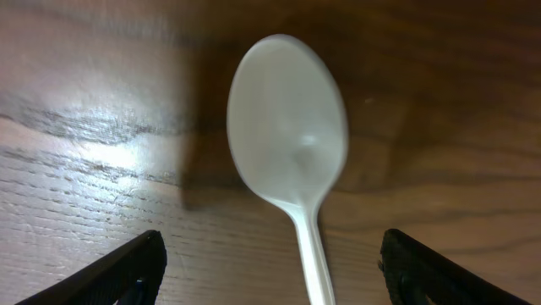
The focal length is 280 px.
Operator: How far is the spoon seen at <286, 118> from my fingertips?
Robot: 4.6 cm
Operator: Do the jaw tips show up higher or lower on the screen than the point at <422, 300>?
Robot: higher
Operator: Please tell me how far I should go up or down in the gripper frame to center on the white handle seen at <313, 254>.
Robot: down 2.2 cm
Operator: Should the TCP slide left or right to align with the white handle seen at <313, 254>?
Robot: right
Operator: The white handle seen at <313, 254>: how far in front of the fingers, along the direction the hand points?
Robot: 2.1 cm
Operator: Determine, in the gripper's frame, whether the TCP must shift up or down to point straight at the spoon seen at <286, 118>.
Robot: up
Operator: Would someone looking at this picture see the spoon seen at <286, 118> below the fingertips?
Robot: no
